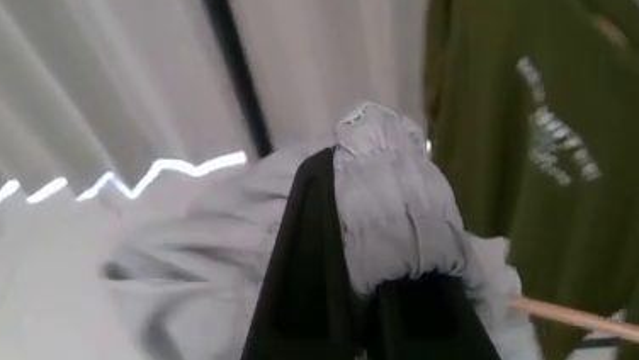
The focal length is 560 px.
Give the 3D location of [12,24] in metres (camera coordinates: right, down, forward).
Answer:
(-0.670, -0.340, 1.169)

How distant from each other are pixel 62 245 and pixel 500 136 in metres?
1.284

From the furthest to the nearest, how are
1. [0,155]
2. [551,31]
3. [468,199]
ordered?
[0,155]
[468,199]
[551,31]

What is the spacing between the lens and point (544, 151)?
54.6cm

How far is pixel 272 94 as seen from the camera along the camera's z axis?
4.570 feet

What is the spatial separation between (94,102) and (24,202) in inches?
18.58

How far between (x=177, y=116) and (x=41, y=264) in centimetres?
55.9

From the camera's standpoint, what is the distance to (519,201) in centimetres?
62.4

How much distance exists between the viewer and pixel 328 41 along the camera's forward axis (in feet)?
4.124

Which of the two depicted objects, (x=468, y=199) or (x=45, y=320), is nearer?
(x=468, y=199)

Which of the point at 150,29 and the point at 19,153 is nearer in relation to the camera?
the point at 150,29

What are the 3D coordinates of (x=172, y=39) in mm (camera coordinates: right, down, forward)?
(-334, -317, 1237)

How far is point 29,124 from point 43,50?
10.69 inches

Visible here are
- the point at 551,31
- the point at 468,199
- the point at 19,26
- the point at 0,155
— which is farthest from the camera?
the point at 0,155

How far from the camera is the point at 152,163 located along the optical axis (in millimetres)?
1587

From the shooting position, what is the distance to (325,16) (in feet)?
3.944

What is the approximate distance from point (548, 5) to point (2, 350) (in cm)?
143.5

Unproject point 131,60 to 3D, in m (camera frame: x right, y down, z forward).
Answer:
(-0.445, -0.283, 1.286)

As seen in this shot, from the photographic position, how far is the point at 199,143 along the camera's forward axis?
152.7 centimetres

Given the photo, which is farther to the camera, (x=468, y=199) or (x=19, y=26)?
(x=19, y=26)

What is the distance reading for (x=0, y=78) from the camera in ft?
4.222

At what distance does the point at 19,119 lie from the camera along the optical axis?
4.587 feet

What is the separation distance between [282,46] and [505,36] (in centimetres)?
79.4
